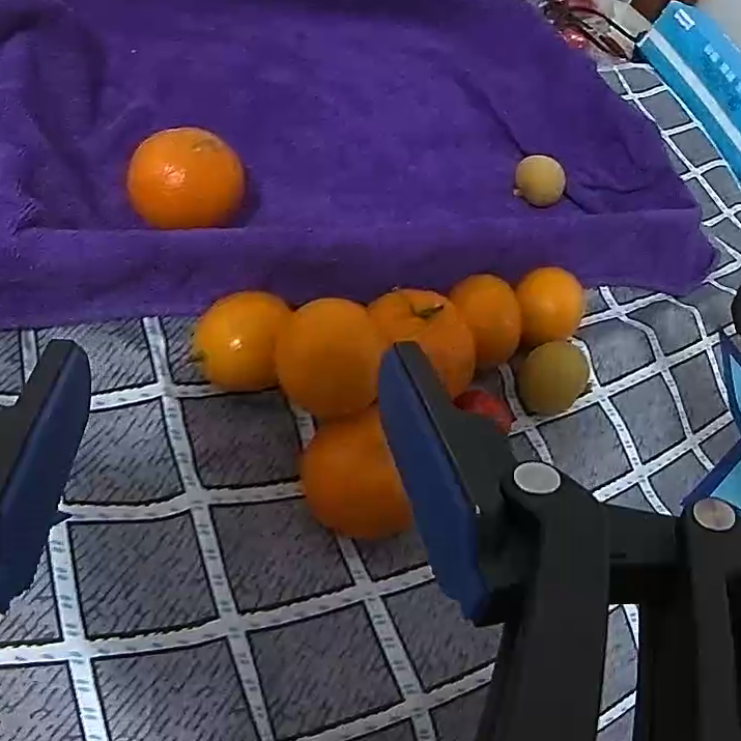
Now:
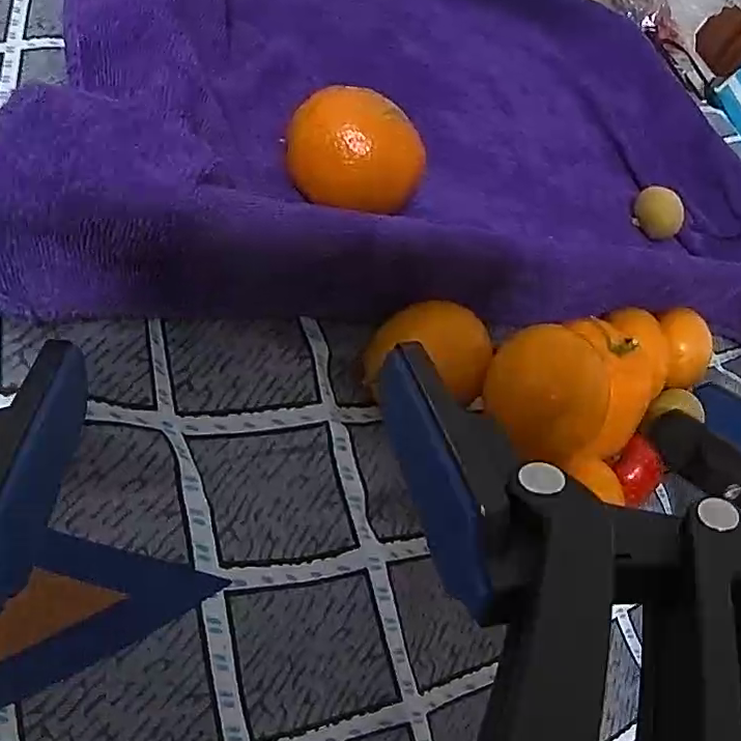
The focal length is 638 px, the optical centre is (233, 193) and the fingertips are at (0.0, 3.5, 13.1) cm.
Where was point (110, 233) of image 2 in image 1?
out of view
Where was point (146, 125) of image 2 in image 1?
out of view
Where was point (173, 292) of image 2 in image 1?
[28, 308]
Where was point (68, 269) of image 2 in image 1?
out of view
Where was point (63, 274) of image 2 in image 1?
out of view
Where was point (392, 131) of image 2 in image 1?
[204, 160]
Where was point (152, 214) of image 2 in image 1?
out of view
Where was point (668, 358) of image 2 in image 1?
[521, 316]
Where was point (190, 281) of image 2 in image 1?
[36, 298]
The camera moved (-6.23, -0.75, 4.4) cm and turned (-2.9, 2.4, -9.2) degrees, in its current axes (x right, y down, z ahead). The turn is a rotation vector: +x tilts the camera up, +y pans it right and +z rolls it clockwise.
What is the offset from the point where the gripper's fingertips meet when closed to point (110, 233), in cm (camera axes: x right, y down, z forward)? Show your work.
Same point in image 1: out of view, so can't triangulate
Estimated depth ≈ 12.8 cm
Right of the camera = (x − centre x) × depth / focal length = (110 − 233) × 12.8 / 638 = -2.5 cm
Down from the camera = (y − centre y) × depth / focal length = (233 − 193) × 12.8 / 638 = 0.8 cm
From the fingertips = (right, down, depth) − fingertips = (-2.5, 0.8, 12.8) − (0.0, 3.5, 13.1) = (-2.5, -2.7, -0.3) cm
Would the fingertips close on that exact spot? no
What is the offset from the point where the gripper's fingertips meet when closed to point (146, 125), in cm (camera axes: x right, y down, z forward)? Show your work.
Same point in image 1: out of view, so can't triangulate
Estimated depth ≈ 13.7 cm
Right of the camera = (x − centre x) × depth / focal length = (146 − 233) × 13.7 / 638 = -1.9 cm
Down from the camera = (y − centre y) × depth / focal length = (125 − 193) × 13.7 / 638 = -1.5 cm
From the fingertips = (right, down, depth) − fingertips = (-1.9, -1.5, 13.7) − (0.0, 3.5, 13.1) = (-1.9, -5.0, 0.6) cm
Would the fingertips close on that exact spot? no
